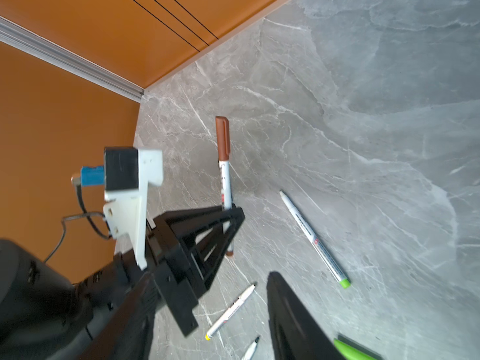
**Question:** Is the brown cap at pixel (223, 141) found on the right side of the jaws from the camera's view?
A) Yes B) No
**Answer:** A)

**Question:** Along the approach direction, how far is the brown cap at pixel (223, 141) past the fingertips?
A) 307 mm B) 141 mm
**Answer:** B)

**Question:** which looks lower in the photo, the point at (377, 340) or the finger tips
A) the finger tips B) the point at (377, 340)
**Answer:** B)

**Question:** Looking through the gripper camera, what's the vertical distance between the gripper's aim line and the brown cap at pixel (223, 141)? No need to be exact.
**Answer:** up 3 mm

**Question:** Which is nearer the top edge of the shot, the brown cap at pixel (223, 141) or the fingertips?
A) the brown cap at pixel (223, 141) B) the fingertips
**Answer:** A)

